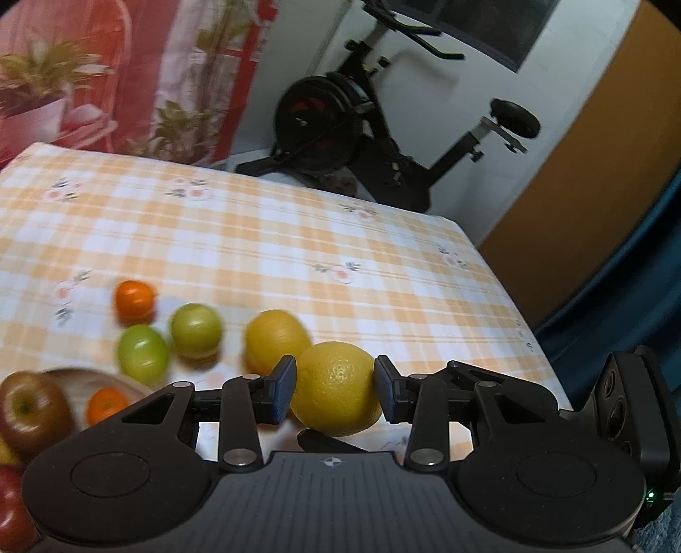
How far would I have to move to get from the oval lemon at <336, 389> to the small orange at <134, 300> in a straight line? Roughly 190 mm.
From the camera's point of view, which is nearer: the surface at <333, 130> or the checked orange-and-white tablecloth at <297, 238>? the checked orange-and-white tablecloth at <297, 238>
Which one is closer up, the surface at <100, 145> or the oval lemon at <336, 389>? The oval lemon at <336, 389> is the nearer one.
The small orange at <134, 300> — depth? The depth is 228 mm.
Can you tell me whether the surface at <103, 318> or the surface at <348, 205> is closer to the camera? Looks like the surface at <103, 318>.
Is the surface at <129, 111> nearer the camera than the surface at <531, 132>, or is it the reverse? It's the surface at <129, 111>.
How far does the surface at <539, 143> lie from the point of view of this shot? I'd estimate 1036 mm.
